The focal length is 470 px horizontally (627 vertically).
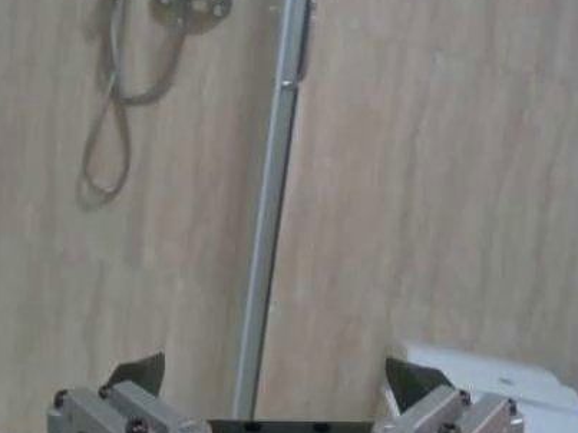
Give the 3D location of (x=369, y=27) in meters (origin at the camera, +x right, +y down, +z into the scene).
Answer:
(0.217, -0.386, 1.293)

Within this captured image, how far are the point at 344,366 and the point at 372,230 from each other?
1.002ft

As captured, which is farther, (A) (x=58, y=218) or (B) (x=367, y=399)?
(B) (x=367, y=399)

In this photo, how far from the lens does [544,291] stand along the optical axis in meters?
1.405

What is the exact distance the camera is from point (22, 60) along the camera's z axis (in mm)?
1190

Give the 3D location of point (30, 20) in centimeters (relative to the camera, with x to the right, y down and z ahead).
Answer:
(-68.1, -38.8, 118.5)

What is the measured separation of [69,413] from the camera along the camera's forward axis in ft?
0.520

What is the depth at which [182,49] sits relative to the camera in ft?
4.056

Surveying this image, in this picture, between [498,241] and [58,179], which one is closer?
[58,179]

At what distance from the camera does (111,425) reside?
145 millimetres

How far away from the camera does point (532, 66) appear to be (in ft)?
4.423

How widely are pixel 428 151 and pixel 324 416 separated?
0.640m

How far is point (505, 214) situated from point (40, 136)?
4.264ft

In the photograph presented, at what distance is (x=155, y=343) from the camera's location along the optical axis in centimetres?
129.0

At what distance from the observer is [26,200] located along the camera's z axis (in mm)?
1222

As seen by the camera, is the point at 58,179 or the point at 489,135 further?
the point at 489,135

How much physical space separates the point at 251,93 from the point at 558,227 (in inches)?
36.17

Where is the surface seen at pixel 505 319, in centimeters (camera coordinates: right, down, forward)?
(62.4, 22.2, 140.2)

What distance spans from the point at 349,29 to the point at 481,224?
0.557 meters

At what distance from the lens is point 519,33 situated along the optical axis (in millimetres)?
1337

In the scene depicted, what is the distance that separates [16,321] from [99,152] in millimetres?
429
